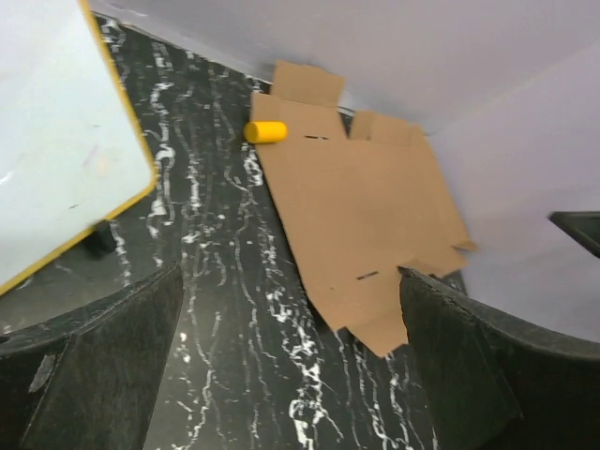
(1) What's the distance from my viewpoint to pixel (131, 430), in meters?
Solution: 0.104 meters
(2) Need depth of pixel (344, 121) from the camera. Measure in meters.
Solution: 0.737 meters
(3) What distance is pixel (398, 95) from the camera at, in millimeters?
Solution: 782 millimeters
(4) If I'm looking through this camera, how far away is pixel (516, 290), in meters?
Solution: 0.782 meters
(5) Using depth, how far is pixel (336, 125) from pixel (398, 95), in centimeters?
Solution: 18.3 centimeters
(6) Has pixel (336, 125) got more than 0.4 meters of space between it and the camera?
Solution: yes
